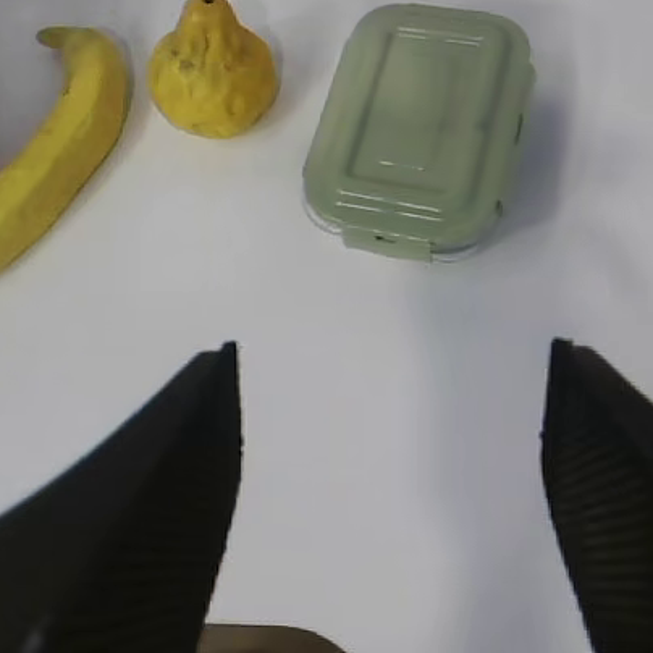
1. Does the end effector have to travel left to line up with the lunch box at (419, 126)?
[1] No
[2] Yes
[1] No
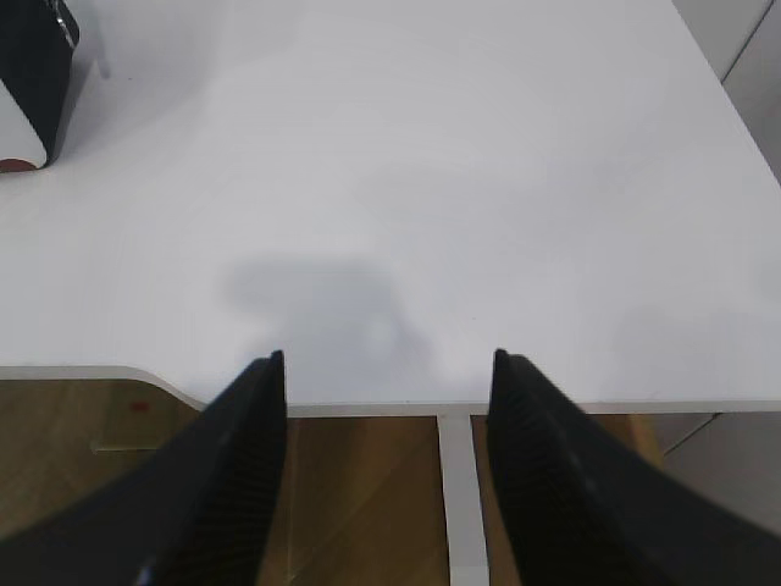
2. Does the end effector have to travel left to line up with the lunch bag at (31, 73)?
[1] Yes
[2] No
[1] Yes
